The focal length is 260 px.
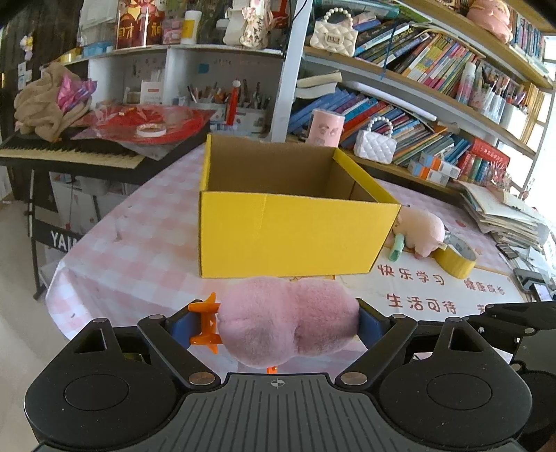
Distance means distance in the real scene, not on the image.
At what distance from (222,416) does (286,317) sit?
2.65 inches

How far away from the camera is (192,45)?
2.057 ft

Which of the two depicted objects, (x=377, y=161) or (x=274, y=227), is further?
(x=377, y=161)

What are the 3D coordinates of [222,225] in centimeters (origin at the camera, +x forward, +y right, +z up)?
(26.4, -5.9, 1.6)

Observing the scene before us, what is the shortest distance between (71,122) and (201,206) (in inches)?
33.09

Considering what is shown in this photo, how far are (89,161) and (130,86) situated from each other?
2.261 ft

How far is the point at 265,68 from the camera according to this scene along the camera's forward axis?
2.748ft

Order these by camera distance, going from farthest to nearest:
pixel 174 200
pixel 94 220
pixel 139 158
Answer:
pixel 94 220
pixel 139 158
pixel 174 200

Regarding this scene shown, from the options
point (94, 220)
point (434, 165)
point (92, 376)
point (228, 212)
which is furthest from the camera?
point (94, 220)

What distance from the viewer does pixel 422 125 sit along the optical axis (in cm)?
70.7

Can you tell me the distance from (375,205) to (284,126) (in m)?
0.519

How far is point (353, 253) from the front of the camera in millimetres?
334

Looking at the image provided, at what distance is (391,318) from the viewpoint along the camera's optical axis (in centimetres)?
10.0

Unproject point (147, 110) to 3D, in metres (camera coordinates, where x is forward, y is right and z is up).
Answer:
(0.678, -0.419, 0.414)

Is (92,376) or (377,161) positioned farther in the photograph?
(377,161)

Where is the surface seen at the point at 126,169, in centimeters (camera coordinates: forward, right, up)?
(50.1, -34.7, 16.1)

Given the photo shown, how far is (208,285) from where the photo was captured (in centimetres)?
30.0

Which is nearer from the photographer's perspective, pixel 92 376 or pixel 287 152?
pixel 92 376

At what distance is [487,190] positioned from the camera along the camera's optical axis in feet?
2.095

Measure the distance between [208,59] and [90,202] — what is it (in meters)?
0.839

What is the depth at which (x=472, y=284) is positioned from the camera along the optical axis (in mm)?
396

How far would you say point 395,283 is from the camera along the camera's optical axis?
36.4 cm

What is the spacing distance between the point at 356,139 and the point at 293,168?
0.378 meters
